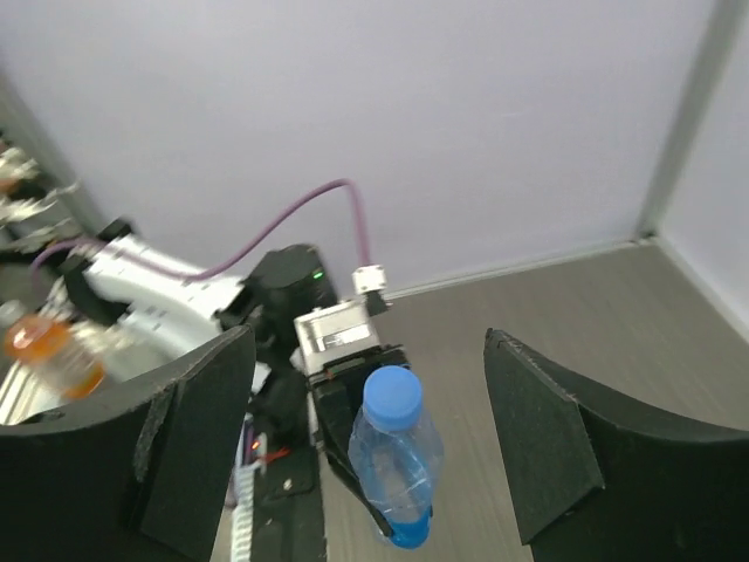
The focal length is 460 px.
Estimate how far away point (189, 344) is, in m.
0.58
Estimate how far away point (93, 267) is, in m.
0.49
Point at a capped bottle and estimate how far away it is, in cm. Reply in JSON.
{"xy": [398, 468], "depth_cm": 27.0}
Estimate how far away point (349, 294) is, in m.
0.97
